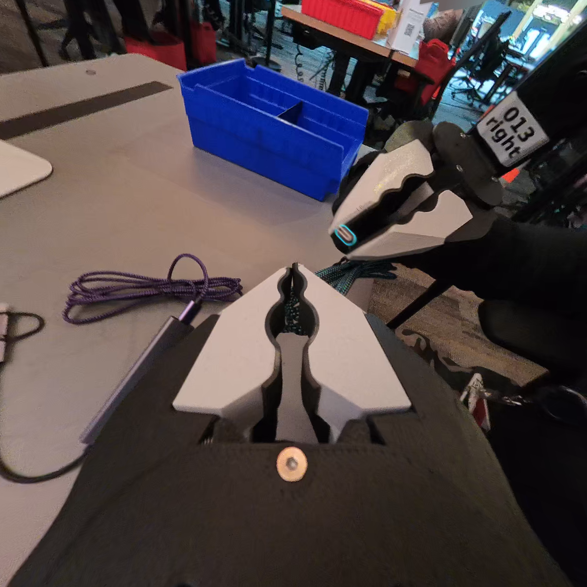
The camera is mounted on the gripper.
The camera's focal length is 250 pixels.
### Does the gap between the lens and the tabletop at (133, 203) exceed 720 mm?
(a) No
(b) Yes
a

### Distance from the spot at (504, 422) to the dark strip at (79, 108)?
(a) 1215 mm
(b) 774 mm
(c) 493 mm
b

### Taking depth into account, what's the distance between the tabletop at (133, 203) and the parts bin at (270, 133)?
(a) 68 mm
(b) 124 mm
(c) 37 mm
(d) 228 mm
d

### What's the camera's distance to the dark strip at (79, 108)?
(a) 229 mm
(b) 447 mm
b

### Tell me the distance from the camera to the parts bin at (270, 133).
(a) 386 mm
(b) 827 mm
a

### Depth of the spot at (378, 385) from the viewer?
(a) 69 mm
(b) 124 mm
a

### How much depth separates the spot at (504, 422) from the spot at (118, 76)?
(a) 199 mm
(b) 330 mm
b

